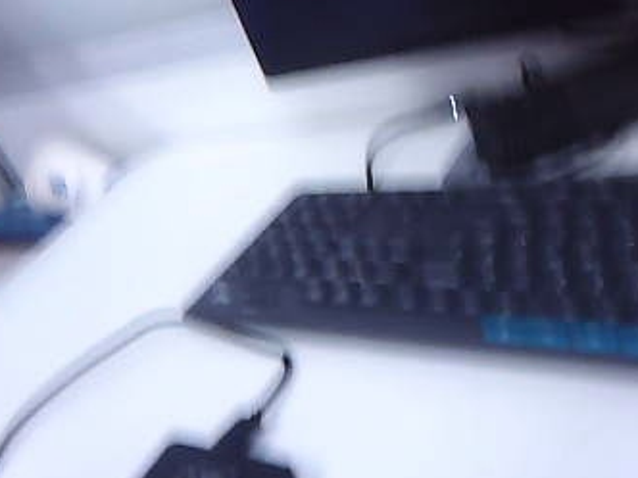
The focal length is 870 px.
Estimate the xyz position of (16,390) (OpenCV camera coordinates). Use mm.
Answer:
(-195, 98, 573)

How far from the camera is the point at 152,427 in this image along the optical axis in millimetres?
487

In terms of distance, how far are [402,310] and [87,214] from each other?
41.7 centimetres

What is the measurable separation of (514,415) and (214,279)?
23.7cm

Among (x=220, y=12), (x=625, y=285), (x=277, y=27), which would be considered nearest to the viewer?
(x=625, y=285)

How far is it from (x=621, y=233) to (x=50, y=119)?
0.65 m

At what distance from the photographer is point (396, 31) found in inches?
22.27

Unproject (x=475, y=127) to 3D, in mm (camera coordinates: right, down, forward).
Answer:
(104, -74, 578)

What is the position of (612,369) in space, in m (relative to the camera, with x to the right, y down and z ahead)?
(0.132, 0.059, 0.391)

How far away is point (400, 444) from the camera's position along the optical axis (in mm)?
403

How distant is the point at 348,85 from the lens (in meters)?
0.72

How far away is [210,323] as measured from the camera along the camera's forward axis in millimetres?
539

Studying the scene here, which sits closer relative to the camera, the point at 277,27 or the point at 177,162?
the point at 277,27

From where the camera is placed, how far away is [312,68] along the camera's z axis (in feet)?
2.02

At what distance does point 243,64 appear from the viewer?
2.490 ft

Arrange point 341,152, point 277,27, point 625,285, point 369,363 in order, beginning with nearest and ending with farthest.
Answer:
point 625,285 → point 369,363 → point 277,27 → point 341,152

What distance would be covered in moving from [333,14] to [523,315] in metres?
0.27

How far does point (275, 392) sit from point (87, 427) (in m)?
0.12

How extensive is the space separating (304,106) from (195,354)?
0.30 m

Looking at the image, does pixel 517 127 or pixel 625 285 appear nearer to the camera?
pixel 625 285

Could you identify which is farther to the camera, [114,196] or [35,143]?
[35,143]

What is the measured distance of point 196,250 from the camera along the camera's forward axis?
25.37 inches

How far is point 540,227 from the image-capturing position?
46.5cm
